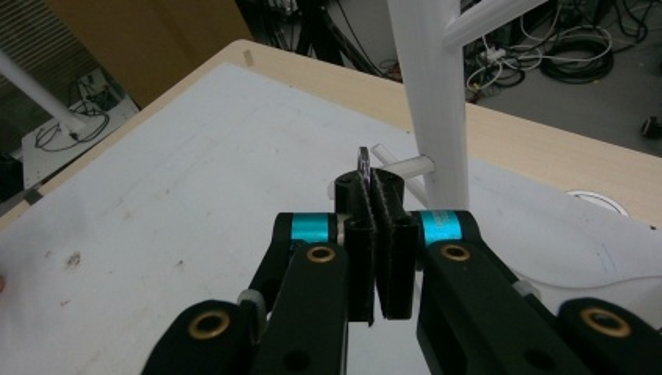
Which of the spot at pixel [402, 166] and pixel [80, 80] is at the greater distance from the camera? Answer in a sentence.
The farther one is pixel [80, 80].
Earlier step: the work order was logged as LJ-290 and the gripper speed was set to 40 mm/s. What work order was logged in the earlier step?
The work order was logged as LJ-290.
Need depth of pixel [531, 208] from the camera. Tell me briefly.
Approximately 10.1 inches.
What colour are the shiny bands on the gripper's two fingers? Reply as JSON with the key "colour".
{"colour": "blue"}
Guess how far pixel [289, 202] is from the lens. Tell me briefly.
Around 13.4 inches.
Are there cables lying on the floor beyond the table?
Yes, there are cables on the floor behind the table.
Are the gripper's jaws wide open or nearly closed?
Nearly closed
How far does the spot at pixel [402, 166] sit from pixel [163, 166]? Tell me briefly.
15.9 inches or so.
